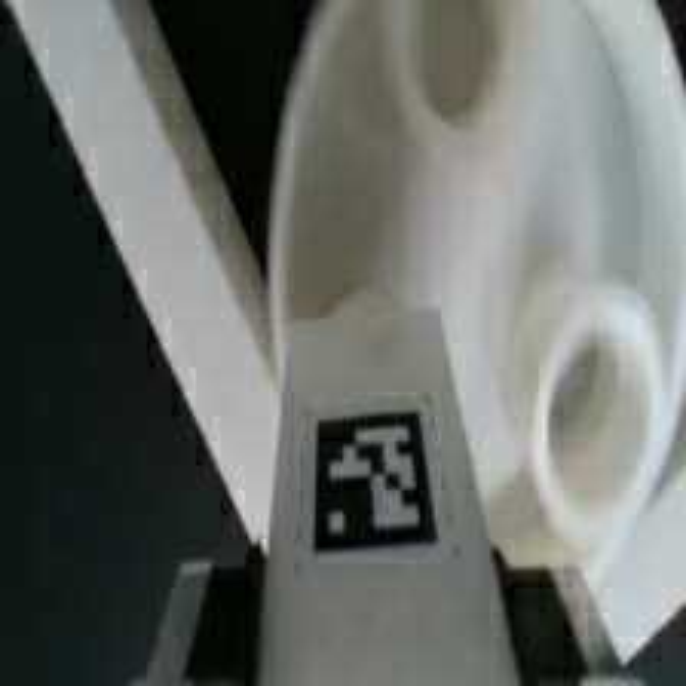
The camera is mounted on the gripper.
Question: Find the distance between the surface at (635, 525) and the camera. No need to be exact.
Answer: 130 mm

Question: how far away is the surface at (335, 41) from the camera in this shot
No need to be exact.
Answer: 134 mm

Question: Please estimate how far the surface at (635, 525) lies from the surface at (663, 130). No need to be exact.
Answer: 59 mm

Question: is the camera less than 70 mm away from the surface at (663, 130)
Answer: nope

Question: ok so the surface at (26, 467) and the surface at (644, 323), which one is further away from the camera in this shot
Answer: the surface at (26, 467)

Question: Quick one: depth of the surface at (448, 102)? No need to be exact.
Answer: 136 mm

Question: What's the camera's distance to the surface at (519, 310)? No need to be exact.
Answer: 127 mm

